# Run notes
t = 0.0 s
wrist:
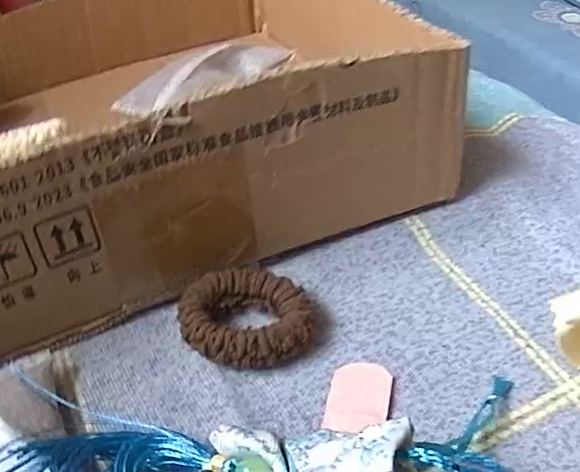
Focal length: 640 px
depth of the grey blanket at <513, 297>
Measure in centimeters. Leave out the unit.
24

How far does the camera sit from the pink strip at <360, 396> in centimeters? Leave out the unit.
21

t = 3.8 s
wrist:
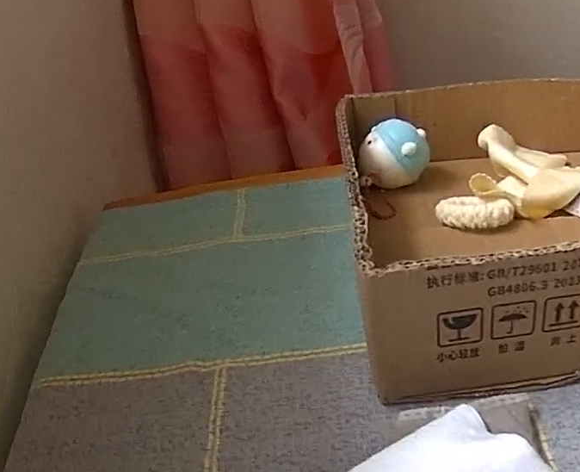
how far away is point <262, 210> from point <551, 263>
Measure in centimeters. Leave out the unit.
26

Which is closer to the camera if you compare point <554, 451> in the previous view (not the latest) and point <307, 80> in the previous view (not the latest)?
point <554, 451> in the previous view (not the latest)

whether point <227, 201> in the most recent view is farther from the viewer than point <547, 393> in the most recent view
Yes

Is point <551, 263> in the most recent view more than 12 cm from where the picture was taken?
Yes

